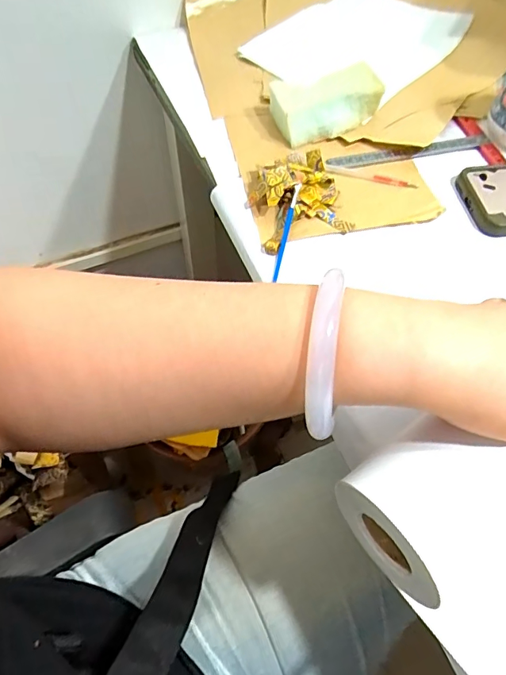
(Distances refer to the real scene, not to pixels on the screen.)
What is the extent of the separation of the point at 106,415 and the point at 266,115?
375mm

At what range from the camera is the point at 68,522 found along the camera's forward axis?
0.44 m

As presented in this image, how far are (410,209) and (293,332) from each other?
0.849ft

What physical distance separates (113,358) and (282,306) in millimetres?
85

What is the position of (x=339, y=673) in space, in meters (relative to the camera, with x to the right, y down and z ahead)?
(0.071, 0.275, 0.371)

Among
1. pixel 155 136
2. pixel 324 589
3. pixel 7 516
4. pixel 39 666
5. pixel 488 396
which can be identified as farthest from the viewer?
pixel 155 136

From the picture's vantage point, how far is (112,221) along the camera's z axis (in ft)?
2.50

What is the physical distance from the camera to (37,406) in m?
0.23

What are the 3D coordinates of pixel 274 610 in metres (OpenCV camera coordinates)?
(0.017, 0.219, 0.365)

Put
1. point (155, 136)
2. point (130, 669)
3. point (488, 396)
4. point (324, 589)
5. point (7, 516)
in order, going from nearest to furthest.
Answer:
1. point (488, 396)
2. point (130, 669)
3. point (324, 589)
4. point (7, 516)
5. point (155, 136)

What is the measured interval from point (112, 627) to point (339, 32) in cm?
65.7

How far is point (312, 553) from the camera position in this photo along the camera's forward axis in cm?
37.7

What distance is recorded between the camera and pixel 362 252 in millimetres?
395

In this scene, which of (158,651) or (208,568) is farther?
(208,568)

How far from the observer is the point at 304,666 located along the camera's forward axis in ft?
1.18

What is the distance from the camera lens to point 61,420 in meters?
0.23

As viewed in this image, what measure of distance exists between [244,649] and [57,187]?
64.6 cm

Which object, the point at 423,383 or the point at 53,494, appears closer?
the point at 423,383

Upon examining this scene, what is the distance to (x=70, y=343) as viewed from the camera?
22.0cm

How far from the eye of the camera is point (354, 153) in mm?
439

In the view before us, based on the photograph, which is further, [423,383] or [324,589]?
[324,589]

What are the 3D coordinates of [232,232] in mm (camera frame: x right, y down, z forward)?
(-21, -108, 468)

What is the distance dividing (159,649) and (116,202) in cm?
63.4
